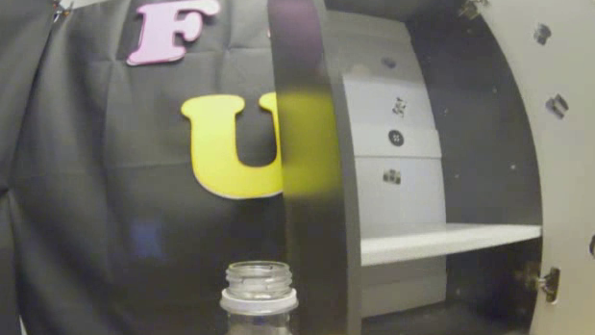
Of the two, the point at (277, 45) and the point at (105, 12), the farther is the point at (105, 12).
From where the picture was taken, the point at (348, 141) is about 12.3 inches away.
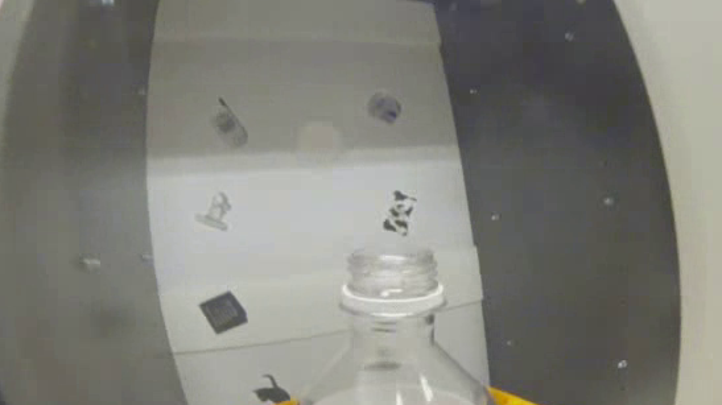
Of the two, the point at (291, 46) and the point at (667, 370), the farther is the point at (291, 46).
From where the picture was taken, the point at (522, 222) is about 16.7 inches away.
